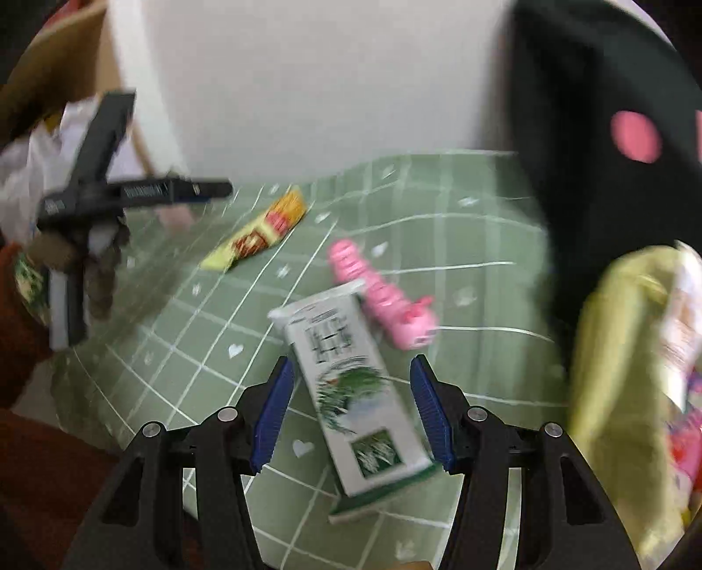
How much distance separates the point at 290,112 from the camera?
0.27 metres

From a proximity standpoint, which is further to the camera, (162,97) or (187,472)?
(162,97)

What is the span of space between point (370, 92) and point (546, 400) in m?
0.32

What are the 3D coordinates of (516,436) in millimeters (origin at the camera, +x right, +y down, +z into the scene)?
(51, 44, 64)

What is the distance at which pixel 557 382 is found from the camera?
0.458ft

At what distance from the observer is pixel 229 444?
0.207 ft

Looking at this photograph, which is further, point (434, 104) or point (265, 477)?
point (434, 104)

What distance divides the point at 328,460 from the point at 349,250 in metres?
0.19

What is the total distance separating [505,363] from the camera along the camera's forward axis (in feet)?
0.51

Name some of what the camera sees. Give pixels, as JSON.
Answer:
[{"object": "white-green carton", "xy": [351, 386]}]

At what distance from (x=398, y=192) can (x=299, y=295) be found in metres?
0.14

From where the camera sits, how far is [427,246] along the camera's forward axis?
0.22 metres

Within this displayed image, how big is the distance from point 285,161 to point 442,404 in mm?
351

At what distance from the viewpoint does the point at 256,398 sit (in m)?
0.08

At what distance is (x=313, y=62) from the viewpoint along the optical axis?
0.21 metres

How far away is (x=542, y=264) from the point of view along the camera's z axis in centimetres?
17.9

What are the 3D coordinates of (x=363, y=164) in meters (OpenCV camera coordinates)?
(0.014, -0.153, 0.295)

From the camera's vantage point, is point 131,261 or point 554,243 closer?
point 554,243
